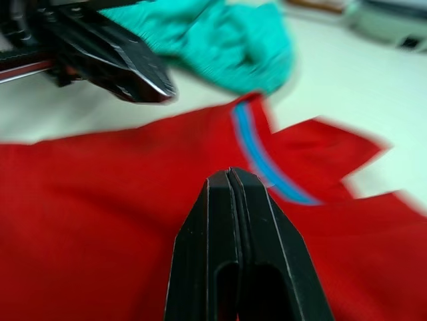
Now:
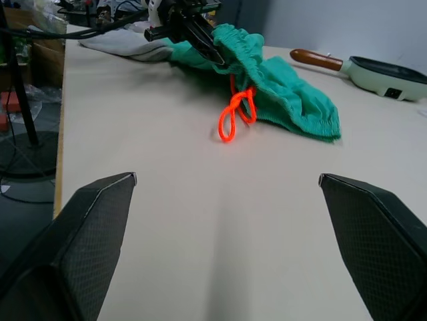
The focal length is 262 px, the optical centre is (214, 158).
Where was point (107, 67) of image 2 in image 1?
hidden
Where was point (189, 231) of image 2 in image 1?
out of view
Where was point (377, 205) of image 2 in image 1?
on the gripper
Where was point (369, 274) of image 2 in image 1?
on the gripper
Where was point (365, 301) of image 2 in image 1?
on the gripper
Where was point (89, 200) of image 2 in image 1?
on the gripper
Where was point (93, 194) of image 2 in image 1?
on the gripper
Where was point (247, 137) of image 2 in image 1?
hidden
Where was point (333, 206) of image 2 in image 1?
on the gripper
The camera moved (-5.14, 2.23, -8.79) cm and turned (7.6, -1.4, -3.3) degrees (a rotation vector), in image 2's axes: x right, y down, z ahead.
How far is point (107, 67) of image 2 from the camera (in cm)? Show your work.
Match in image 1: hidden, so can't triangulate
Depth ≈ 42.2 cm
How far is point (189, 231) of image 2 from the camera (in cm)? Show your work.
Match in image 1: out of view, so can't triangulate
Depth ≈ 17.6 cm
